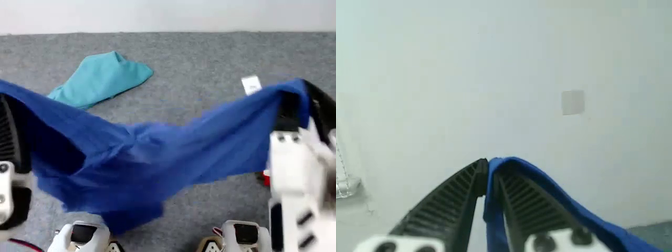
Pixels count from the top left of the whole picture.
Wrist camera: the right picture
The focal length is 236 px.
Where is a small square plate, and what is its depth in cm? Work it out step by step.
Location: (572, 102)
Edges: (573, 90), (573, 114)
Span in pixels = 114 − 90 = 24 px
Actual span ≈ 6.1 cm
Distance from the camera = focal length × actual span ÷ span in pixels = 236 × 6.1 ÷ 24 = 60.0 cm
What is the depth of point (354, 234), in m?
0.600
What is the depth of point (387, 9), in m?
0.522
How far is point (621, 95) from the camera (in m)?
0.595
